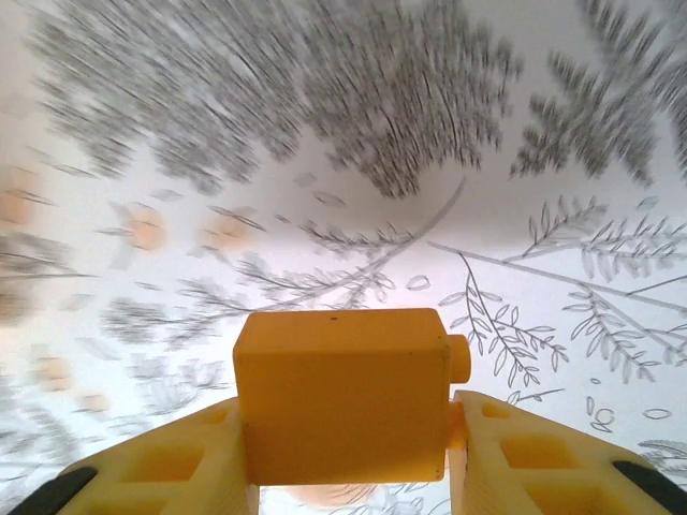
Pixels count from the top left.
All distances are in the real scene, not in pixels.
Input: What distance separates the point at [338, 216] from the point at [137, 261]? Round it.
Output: approx. 7 centimetres
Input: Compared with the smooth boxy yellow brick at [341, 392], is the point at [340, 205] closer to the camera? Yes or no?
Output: no
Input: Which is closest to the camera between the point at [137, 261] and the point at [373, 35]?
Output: the point at [373, 35]
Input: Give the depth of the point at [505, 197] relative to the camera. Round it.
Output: approx. 13 centimetres
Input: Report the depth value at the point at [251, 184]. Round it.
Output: approx. 13 centimetres
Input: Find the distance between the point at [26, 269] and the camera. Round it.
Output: approx. 15 centimetres
